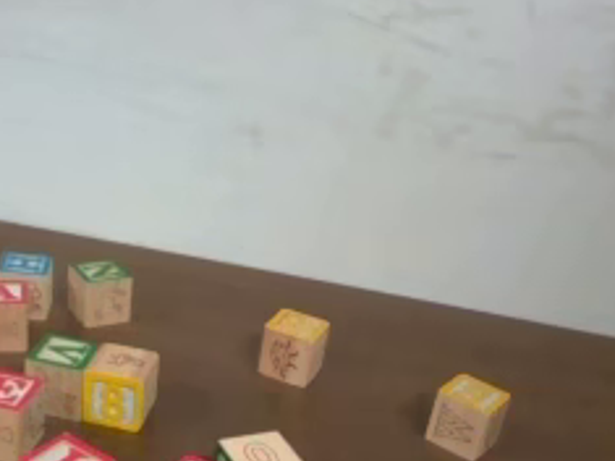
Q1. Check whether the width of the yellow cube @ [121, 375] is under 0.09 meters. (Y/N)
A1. Y.

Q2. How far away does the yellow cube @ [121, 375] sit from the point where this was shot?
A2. About 0.420 meters.

